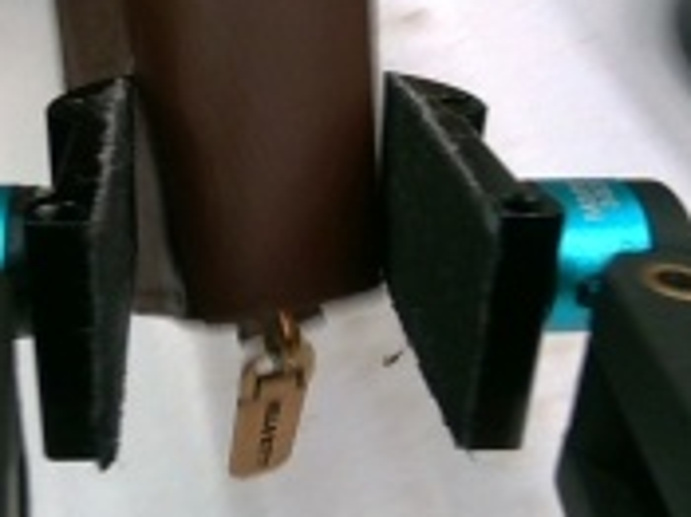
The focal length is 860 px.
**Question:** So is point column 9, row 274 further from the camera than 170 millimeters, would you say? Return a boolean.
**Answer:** false

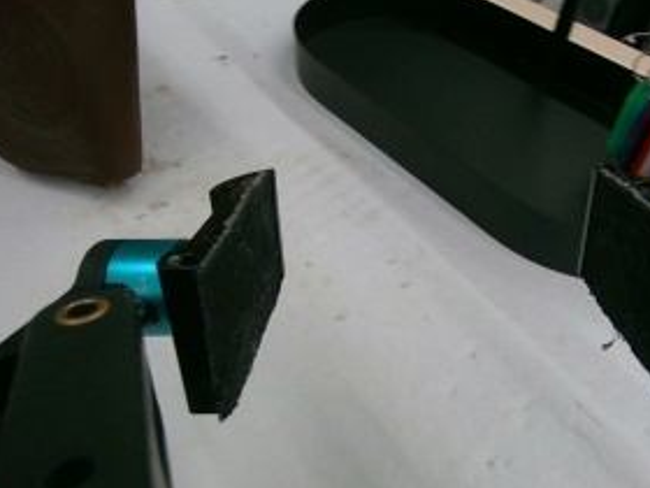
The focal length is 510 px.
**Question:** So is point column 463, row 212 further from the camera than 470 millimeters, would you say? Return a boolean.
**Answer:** false

